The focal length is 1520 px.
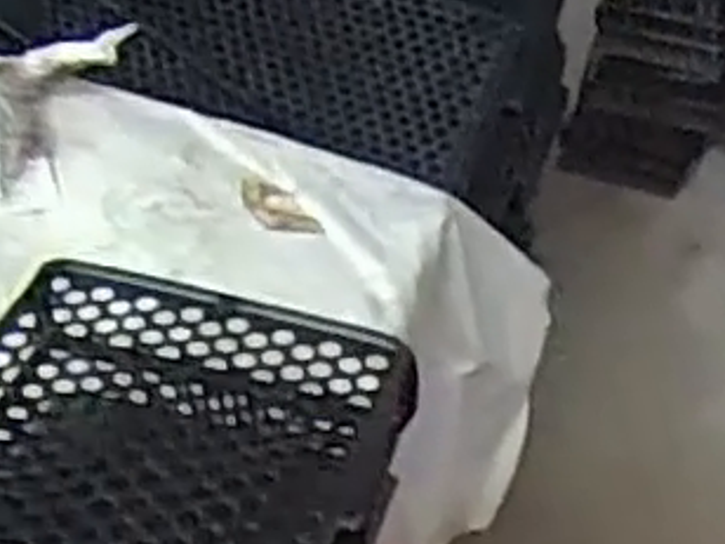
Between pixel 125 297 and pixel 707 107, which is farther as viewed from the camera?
pixel 707 107

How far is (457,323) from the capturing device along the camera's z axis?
2.680 ft

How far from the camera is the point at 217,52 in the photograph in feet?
3.091

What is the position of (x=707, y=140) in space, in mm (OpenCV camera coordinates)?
(416, -159, 1815)

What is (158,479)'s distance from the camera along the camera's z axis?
494 mm

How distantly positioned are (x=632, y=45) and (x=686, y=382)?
0.391m

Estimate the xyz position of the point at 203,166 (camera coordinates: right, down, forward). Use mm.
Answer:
(-83, -56, 795)

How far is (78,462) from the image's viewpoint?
49.9cm

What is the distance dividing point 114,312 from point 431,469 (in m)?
0.311

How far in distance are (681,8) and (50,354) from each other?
1.298 metres

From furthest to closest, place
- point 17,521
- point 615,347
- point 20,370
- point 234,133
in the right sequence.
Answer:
point 615,347 > point 234,133 > point 20,370 > point 17,521

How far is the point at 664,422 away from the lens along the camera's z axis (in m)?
1.642

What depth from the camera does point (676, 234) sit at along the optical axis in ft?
5.727

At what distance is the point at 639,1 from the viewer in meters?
1.716

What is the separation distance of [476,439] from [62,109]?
29.3 centimetres

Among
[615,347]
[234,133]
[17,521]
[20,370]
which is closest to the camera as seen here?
[17,521]

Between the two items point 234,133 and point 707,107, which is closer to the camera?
point 234,133

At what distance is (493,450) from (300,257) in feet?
0.740

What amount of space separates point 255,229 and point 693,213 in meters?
1.126

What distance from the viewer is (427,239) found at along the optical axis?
2.521ft

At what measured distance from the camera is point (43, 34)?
0.914 meters

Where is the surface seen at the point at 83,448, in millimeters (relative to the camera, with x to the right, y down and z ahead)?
(-92, 58, 506)

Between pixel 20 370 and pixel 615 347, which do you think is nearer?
pixel 20 370
